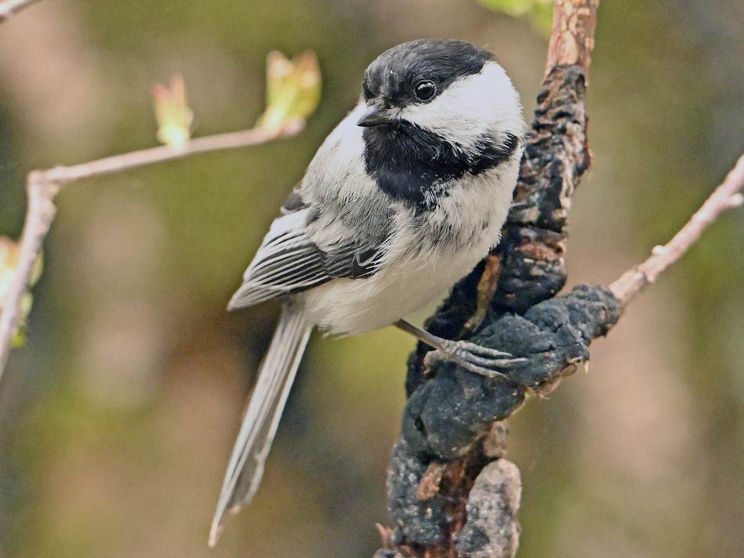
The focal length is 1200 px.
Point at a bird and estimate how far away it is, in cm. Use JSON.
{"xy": [382, 222], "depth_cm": 25.9}
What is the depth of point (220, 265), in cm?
34.4
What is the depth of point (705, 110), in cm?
33.0
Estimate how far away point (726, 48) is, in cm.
32.3
